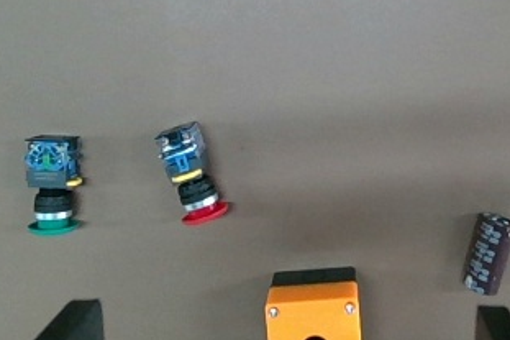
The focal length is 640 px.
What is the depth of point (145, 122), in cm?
52.9
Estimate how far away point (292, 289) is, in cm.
50.7
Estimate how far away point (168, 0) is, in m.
0.516
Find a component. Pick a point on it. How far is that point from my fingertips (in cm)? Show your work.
Where the fingertips would meet: pixel (295, 321), depth ≈ 16.4 cm
Component: pixel (312, 304), depth ≈ 48.3 cm
Forward = object depth - fingertip depth = 48.3 - 16.4 = 31.9 cm
Right of the fingertips ≈ -0.8 cm
Down from the fingertips ≈ 10.4 cm
Total distance = √(forward² + right² + down²) = √(31.9² + (-0.8)² + 10.4²) = 33.6 cm
